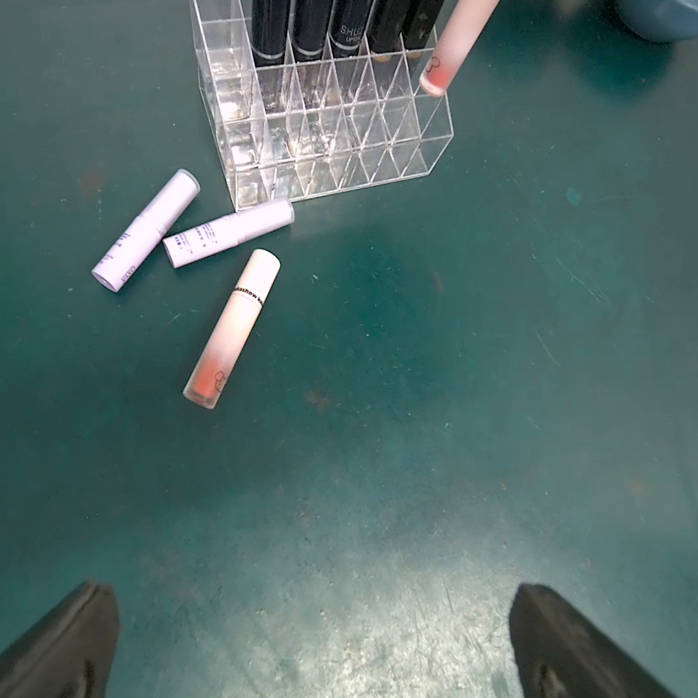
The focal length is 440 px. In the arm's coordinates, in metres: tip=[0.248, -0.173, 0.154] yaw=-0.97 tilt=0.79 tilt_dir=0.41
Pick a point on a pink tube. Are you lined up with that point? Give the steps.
Pink tube: pixel (440, 71)
Spot straight below the gripper: (265, 549)
Offset right in the picture ~ 0.091 m
Offset up in the picture ~ 0.247 m
Picture right, in the arm's axes = (cos(yaw), sin(yaw)) = (cos(-0.97), sin(-0.97)) = (0.565, -0.825)
Picture up, in the arm's axes = (-sin(yaw), cos(yaw)) = (0.825, 0.565)
Move = offset right * picture right + offset up * picture up = 0.091 * (0.565, -0.825) + 0.247 * (0.825, 0.565) = (0.255, 0.064) m
Goal = tip + move = (0.248, -0.173) + (0.255, 0.064) = (0.503, -0.109) m
Length of the move = sqrt(0.255**2 + 0.064**2) = 0.263 m
Lined up (within 0.02 m)? 0.263 >= 0.02, so no
